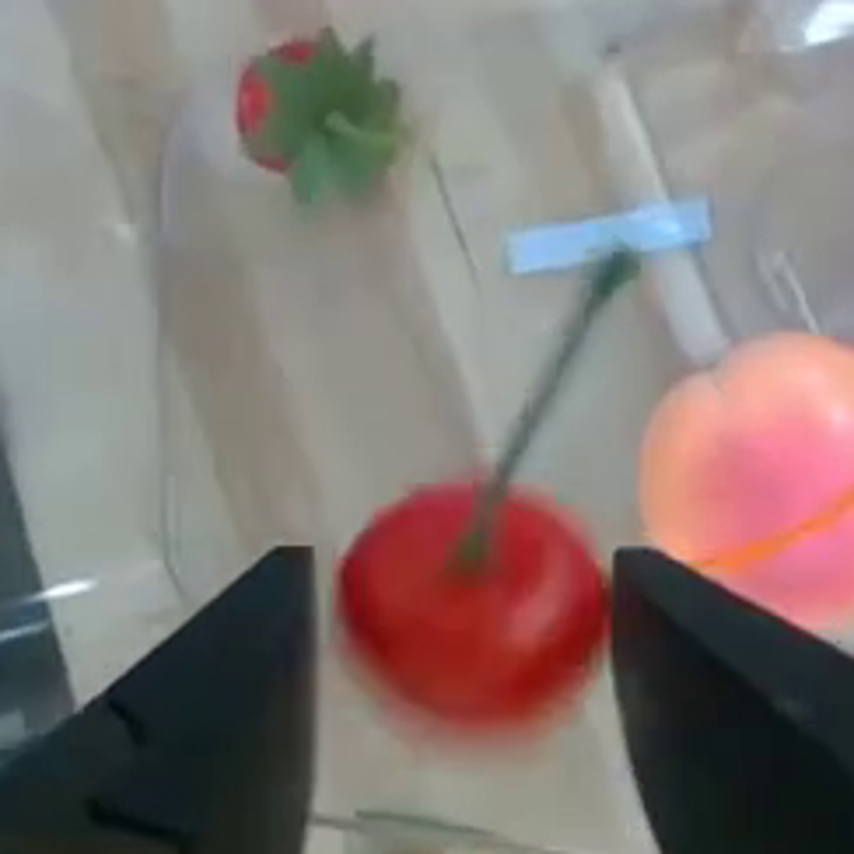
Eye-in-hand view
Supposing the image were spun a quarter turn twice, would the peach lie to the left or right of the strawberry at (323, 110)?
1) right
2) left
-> 2
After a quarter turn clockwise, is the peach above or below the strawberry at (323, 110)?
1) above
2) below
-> 2
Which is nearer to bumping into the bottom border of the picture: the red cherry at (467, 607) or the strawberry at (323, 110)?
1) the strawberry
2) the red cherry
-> 2
